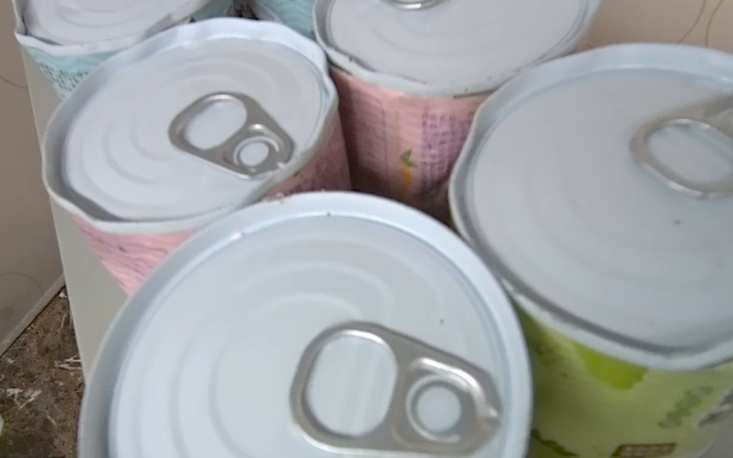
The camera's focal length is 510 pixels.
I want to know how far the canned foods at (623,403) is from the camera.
The depth is 8.9 centimetres.
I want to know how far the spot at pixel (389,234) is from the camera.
The depth is 10.0 centimetres.
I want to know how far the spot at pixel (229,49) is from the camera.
The depth is 14.8 centimetres.
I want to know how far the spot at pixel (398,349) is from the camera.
The depth is 8.5 centimetres.
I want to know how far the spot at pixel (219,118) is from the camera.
The depth is 12.8 centimetres.
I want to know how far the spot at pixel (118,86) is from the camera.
The depth is 14.3 centimetres.
